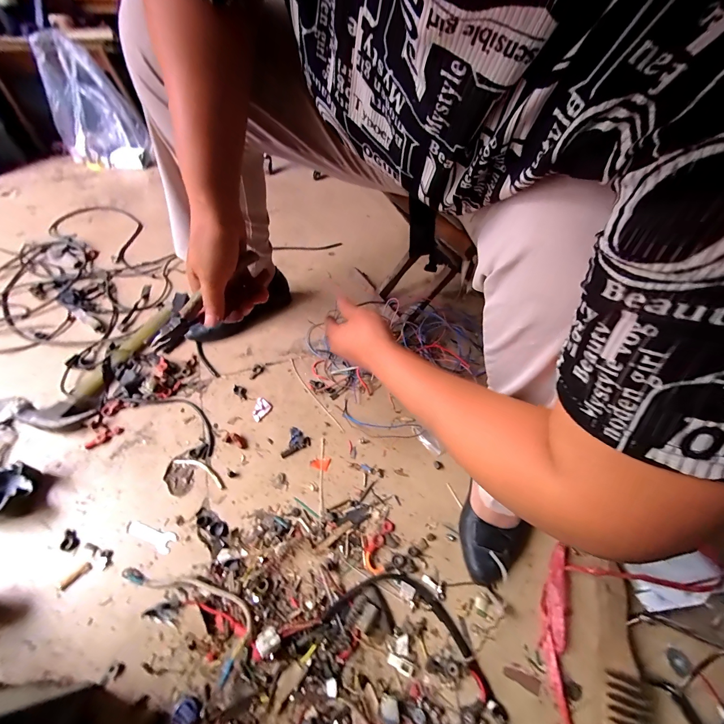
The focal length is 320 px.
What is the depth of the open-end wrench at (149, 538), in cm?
44.1
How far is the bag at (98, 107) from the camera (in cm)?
104.1
